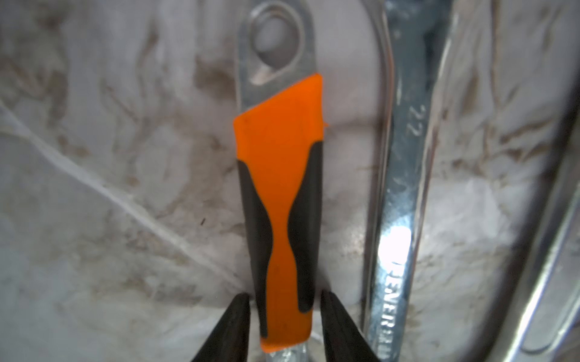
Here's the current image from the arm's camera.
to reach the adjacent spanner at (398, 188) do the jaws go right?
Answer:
yes
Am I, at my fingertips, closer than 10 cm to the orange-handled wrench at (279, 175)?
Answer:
yes
